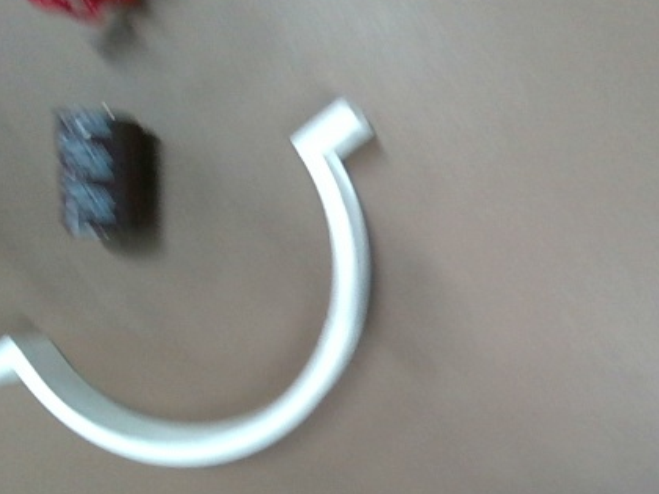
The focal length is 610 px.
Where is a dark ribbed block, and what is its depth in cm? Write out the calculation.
Pixel: (104, 171)
Endpoints: (107, 108), (107, 242)
Size in pixels = 242 - 108 = 134 px
Physical size ≈ 5.1 cm
Distance from the camera = focal length * physical size / size in pixels = 610 * 5.1 / 134 = 23.2 cm
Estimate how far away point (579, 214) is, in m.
0.24
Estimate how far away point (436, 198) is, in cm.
24.5
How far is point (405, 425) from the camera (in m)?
0.26
